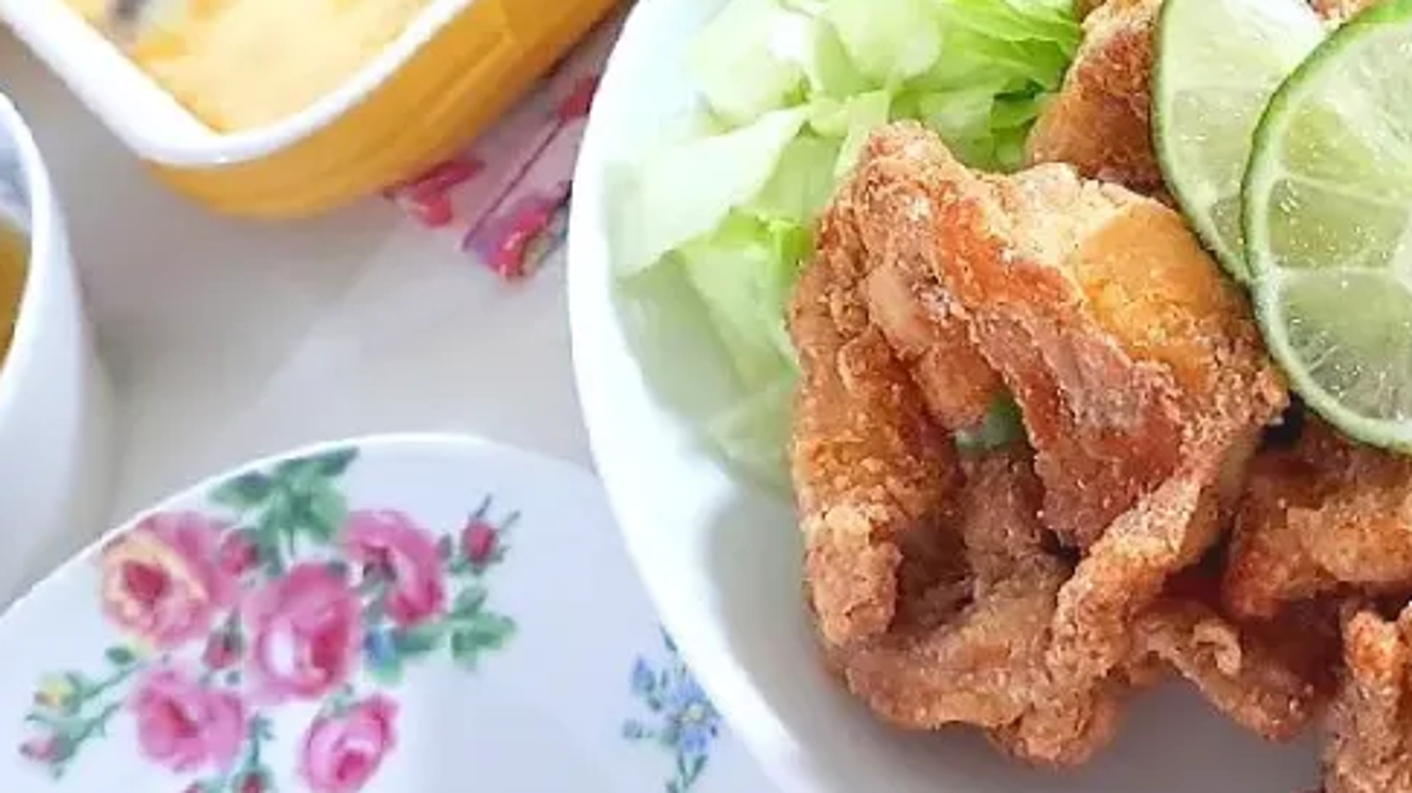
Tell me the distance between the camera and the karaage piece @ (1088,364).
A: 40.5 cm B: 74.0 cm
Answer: A: 40.5 cm
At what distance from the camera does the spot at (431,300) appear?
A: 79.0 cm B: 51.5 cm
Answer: B: 51.5 cm
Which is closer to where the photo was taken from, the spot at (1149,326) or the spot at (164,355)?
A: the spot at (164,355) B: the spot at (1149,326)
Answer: B: the spot at (1149,326)
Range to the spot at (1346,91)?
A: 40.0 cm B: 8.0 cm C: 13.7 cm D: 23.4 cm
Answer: A: 40.0 cm
